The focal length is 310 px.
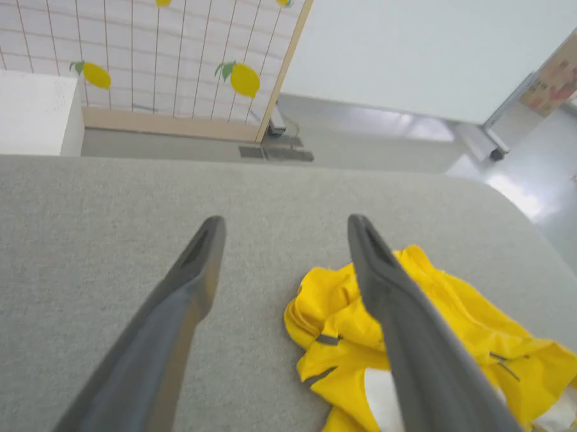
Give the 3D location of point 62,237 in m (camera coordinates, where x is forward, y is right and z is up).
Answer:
(0.229, -0.173, -0.017)

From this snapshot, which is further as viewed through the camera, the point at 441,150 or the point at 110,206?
the point at 441,150

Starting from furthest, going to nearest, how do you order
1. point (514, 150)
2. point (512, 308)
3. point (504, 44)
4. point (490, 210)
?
point (514, 150), point (504, 44), point (490, 210), point (512, 308)

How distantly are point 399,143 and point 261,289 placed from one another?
1.19m

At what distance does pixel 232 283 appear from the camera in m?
0.26

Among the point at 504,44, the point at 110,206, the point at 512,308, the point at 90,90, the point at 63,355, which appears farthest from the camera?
the point at 504,44

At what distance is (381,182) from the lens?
1.446 feet

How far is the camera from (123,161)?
304mm

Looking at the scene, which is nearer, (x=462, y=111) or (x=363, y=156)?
(x=363, y=156)

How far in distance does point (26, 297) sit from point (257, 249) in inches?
6.74

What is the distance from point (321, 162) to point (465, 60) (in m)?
0.72

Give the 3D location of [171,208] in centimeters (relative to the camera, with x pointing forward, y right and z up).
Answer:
(28.4, -10.8, 0.7)

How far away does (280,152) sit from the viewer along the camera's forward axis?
98.2 cm

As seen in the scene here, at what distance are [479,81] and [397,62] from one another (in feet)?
1.49

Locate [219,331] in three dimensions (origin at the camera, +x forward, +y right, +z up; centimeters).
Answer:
(22.8, -5.0, -8.4)

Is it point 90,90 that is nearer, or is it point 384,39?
point 90,90

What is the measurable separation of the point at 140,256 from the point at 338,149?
95.5 centimetres

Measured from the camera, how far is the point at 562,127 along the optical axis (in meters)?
2.35

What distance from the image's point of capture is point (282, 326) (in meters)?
0.25

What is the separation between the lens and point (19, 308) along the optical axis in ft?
0.62

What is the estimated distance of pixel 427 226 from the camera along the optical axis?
0.41 m

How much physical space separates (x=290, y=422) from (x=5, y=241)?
0.781 feet

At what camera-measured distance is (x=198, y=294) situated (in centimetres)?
8.4
